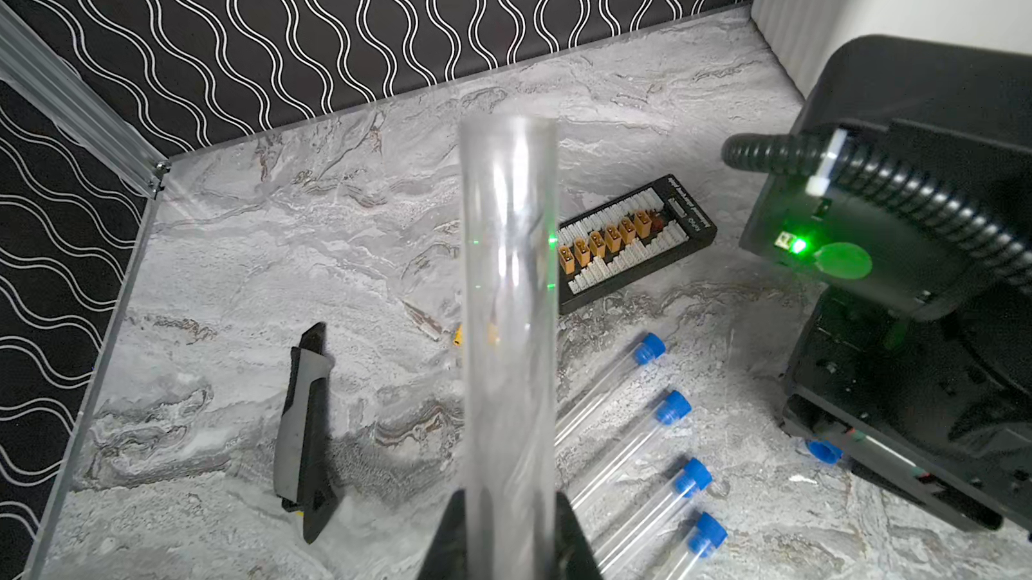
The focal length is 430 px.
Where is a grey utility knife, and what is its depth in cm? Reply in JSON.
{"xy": [308, 427], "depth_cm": 31.0}
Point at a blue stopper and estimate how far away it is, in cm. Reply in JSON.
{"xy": [673, 406], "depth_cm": 28.9}
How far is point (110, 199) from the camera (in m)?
0.49
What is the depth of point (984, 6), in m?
0.33
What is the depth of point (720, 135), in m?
0.42
